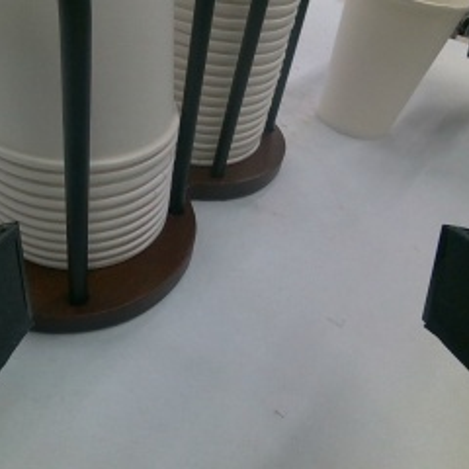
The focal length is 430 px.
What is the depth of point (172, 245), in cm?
18.0
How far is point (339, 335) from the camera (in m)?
0.172
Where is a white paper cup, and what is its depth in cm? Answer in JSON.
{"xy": [393, 32], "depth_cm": 24.4}
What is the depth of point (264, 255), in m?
0.199
